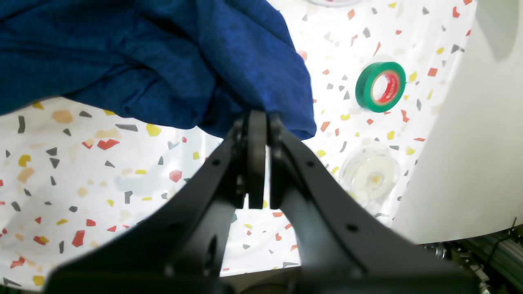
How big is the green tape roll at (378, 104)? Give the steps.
Physical size ≈ 5.4 cm
Opposite edges: (380, 62), (380, 112)
Size in pixels = 112 − 62 = 50 px
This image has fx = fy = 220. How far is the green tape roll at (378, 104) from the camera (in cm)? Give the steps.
Distance from the camera = focal length × physical size / size in pixels = 220 × 5.4 / 50 = 23.8 cm
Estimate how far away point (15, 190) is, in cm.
19.0
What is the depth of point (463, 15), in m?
0.253
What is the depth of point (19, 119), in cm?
17.3
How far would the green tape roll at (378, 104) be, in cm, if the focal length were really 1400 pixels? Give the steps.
Distance from the camera = focal length × physical size / size in pixels = 1400 × 5.4 / 50 = 151.2 cm
